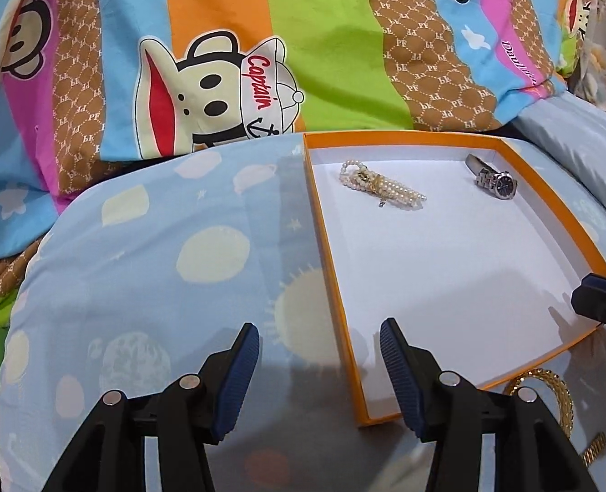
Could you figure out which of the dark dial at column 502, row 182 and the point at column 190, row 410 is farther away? It would be the dark dial at column 502, row 182.
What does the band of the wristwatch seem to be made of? It seems to be made of silver-colored metal.
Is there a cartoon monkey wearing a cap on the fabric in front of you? Yes, there is.
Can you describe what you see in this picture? A black two-fingered gripper is over a bed with pale blue patterned bedding, where a white box with an orange rim holds a beaded piece of jewelry and a wristwatch, with gold-colored jewelry beside it and a colorful cartoon monkey quilt behind.
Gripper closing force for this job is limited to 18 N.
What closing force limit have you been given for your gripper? 18 N
